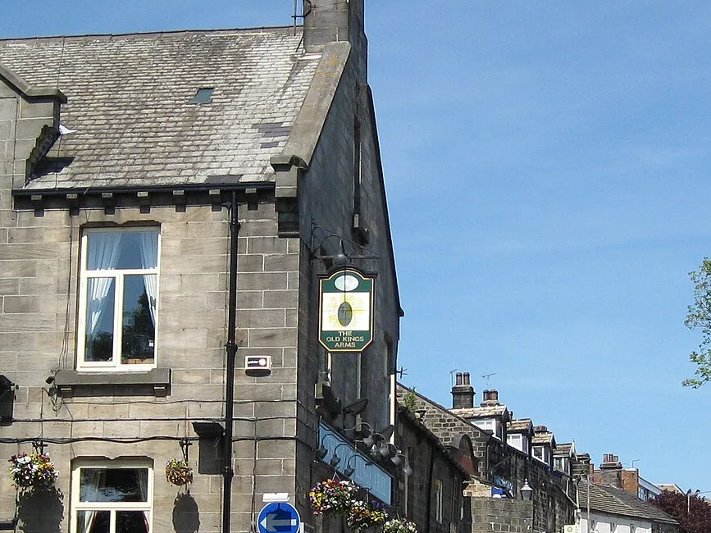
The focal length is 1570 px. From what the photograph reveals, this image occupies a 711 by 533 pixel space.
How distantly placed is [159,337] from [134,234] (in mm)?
1663

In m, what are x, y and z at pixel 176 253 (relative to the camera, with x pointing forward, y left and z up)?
(23.12, 2.62, 0.18)

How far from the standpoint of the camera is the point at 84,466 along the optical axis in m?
22.7

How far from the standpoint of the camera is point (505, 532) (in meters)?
63.2

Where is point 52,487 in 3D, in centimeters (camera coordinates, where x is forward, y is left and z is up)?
(2258, 433, -317)

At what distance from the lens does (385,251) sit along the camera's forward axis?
3194 centimetres

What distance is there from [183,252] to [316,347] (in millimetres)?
2630

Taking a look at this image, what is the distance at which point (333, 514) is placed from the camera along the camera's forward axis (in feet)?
82.3

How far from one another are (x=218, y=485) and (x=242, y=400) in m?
1.25

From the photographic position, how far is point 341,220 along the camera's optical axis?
88.3 ft

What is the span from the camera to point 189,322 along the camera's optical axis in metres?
22.9

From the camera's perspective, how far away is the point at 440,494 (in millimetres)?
41103

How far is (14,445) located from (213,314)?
3.48 metres

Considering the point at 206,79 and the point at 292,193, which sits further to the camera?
the point at 206,79

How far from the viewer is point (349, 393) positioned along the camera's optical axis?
27.4 m

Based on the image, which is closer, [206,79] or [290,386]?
[290,386]

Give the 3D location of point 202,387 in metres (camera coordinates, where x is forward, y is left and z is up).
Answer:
(22.65, 2.19, -1.74)

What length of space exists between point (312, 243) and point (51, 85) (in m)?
5.08

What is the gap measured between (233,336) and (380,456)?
24.9ft

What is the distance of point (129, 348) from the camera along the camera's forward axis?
2321 cm
